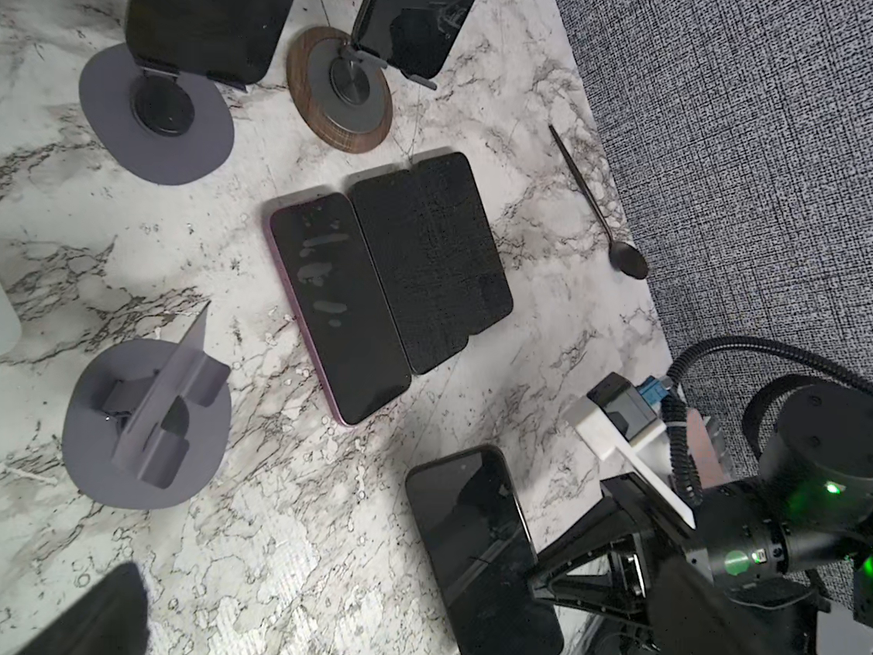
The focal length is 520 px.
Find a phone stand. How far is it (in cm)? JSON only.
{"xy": [167, 460], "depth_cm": 23.2}
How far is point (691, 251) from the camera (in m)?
0.705
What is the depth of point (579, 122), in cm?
64.1
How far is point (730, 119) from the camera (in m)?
0.631
